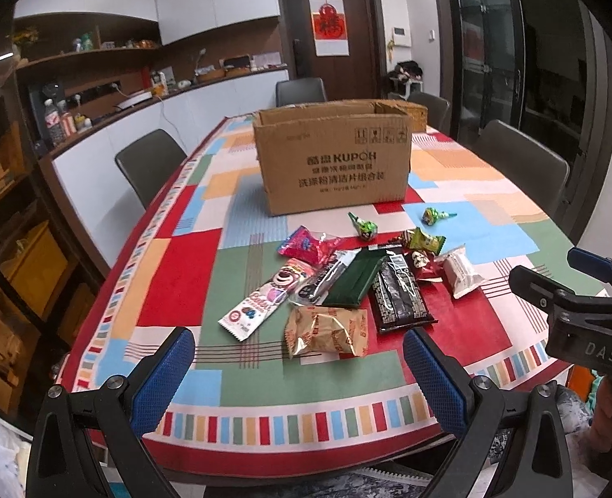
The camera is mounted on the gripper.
1. Depth reading at the dark green pack @ <355, 278>? In mm, please. No need to be exact.
265 millimetres
2. Which one's nearer, point <484, 250> or the gold bag @ <325, 336>?
the gold bag @ <325, 336>
3. does the camera sit more than 570 millimetres from the pink-and-white stick pack @ <266, 298>
no
4. How much distance separates the camera from the white pack @ <460, 270>? In mm, please. No need to be exact.
253 millimetres
5. Which one is more distant from the lens: the open cardboard box @ <332, 162> or the black bar @ <400, 295>?
the open cardboard box
6. ok so point <161, 437> and point <377, 188>, which one is further away from the camera in this shot
point <377, 188>
7. So how far is the white pack @ <460, 270> from the gold bag @ <325, 336>? In mm, please. No need to be exact.
175 millimetres
8. How far does the open cardboard box @ <332, 162> sit from the dark green pack @ <355, 278>? In mm, please. No need to be exact.
176 millimetres
